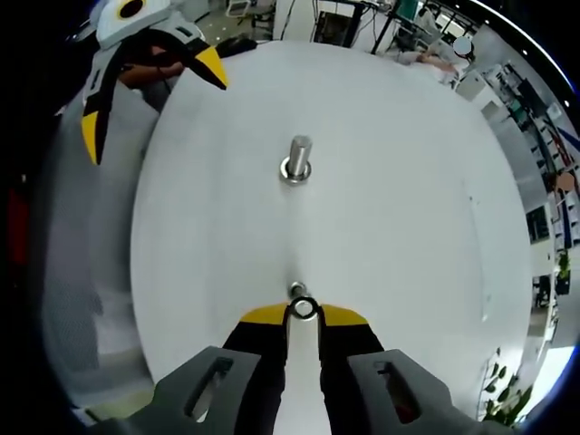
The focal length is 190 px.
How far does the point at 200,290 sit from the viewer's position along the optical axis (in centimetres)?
18.1

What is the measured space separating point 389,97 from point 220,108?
13.14 inches

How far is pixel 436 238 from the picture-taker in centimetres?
23.5

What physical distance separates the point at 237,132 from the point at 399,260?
0.275 m

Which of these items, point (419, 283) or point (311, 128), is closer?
point (419, 283)

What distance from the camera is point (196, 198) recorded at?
0.207 metres

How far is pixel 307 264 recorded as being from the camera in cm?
20.4

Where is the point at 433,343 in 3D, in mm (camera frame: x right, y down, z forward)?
(207, 184, 192)

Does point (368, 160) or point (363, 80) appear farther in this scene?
point (363, 80)

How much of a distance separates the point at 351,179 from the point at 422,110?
0.320 meters

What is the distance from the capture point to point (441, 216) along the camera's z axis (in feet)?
0.813

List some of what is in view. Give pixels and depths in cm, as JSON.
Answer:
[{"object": "small washer", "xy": [304, 309], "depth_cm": 12.6}]

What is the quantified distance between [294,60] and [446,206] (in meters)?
0.420

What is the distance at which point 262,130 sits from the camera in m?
0.243

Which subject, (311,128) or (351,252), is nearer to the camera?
(351,252)

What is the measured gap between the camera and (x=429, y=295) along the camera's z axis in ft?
0.692

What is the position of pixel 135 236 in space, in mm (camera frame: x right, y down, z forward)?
(-210, 18, 183)

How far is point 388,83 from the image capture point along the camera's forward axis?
332mm
